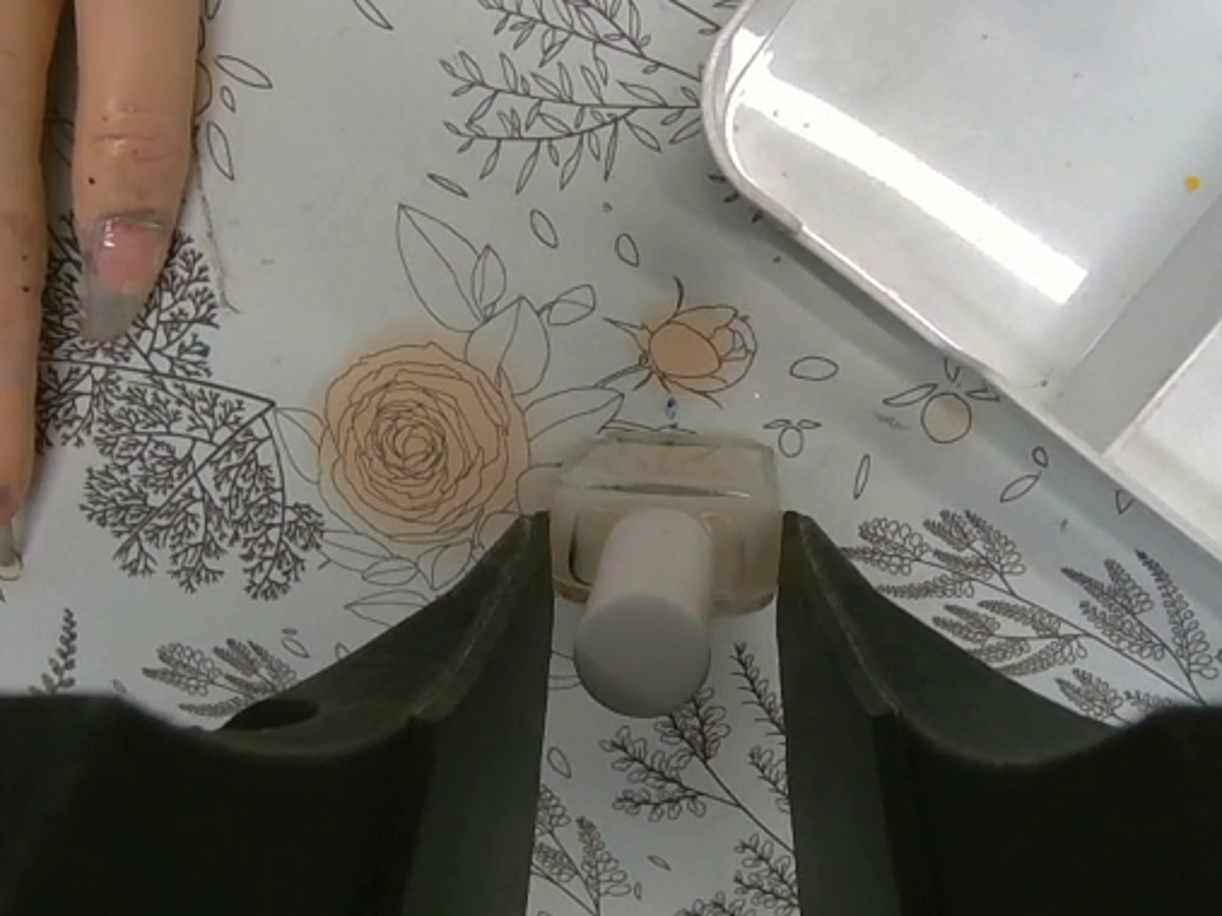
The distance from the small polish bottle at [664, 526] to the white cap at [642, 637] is 2.0cm.
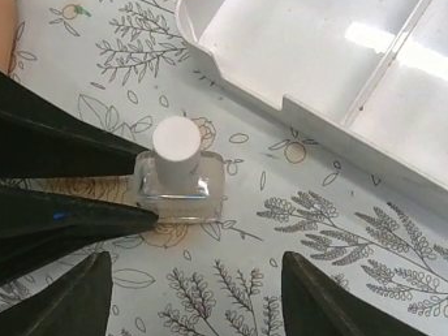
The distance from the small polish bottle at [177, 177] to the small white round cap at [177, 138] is 2.0cm.
